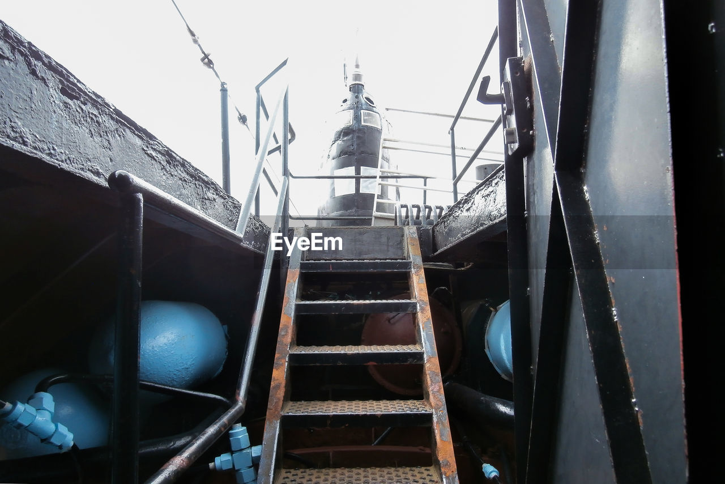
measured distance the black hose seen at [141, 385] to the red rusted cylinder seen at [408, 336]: 1.28m
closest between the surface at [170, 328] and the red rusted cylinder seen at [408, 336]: the surface at [170, 328]
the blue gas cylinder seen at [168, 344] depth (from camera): 1.85m
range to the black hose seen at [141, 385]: 1.63m
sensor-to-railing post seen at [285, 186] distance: 2.65m
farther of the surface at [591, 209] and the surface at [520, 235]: the surface at [520, 235]
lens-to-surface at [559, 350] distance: 1.17m
